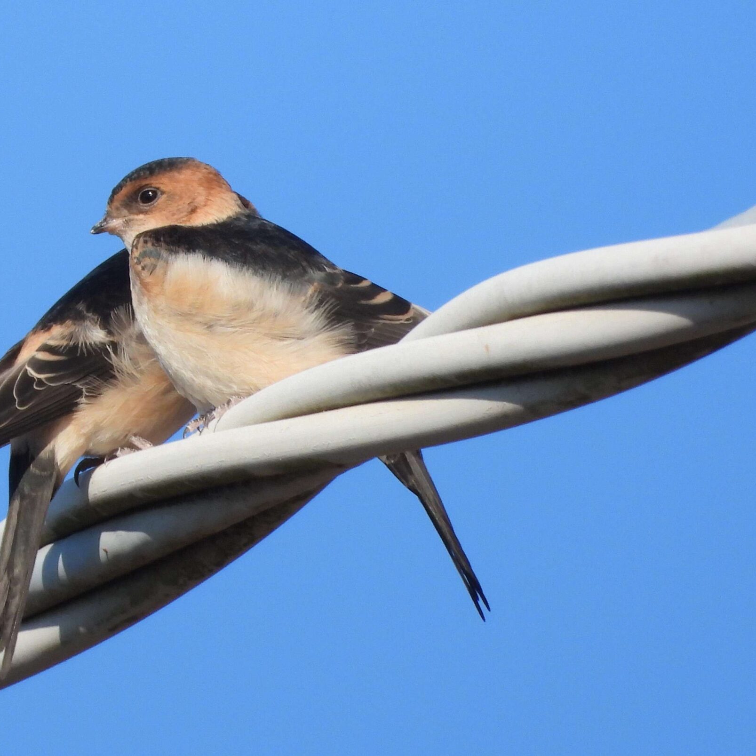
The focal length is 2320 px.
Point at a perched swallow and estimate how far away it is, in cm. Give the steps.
Location: (250, 302)
Edge pixels: (120, 183), (488, 606)
Apparent size = √((488 - 120)² + (606 - 183)²) = 561 px
True size ≈ 14.0 cm
Distance = focal length · true size / apparent size = 2320 · 14.0 / 561 = 57.9 cm
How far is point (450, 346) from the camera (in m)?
0.390
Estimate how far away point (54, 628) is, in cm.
46.7
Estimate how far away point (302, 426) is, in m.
0.408
